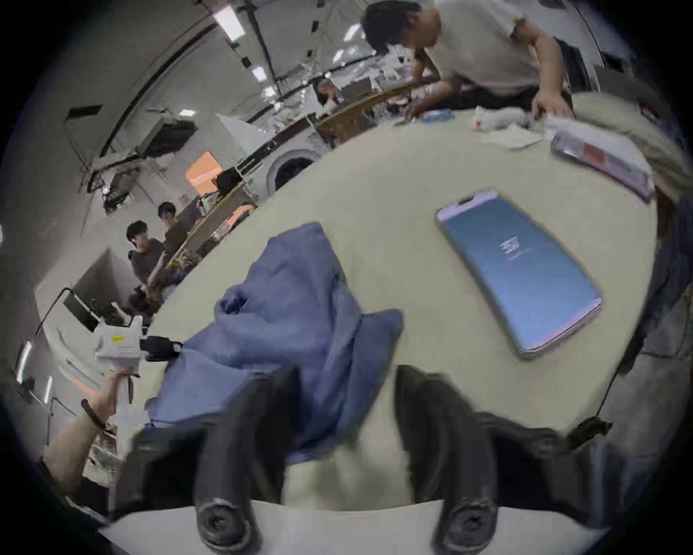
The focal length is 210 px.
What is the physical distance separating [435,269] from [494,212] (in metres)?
0.08

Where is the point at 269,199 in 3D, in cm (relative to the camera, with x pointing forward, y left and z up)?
(90.6, 37.3, 37.6)

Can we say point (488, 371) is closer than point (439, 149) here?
Yes

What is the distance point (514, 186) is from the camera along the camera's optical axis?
5.94 inches

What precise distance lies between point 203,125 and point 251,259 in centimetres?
671.9

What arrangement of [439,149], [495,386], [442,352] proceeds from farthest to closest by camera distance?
[439,149]
[442,352]
[495,386]

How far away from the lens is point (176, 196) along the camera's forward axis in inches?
172.10

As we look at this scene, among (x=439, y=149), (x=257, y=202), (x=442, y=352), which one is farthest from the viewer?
(x=257, y=202)

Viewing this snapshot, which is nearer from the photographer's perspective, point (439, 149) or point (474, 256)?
point (474, 256)

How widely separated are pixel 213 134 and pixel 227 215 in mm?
5343

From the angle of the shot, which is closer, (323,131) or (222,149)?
(323,131)

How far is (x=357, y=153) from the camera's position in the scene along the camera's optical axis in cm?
57.1

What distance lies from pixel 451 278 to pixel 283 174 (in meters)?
1.43

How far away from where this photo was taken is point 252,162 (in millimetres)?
1144

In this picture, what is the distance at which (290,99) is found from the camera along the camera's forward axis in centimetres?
548.5

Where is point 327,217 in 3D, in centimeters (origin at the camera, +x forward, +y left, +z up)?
(32.3, 3.0, 9.8)

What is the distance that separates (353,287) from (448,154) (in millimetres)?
277

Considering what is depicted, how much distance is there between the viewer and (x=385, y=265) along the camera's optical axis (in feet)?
0.60

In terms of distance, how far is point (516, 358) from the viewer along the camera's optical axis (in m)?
0.08

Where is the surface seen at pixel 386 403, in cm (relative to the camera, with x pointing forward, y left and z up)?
(9.8, -2.2, -6.9)

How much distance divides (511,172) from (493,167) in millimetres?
30

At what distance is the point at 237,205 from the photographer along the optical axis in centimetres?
134.0

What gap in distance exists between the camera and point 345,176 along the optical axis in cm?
44.0
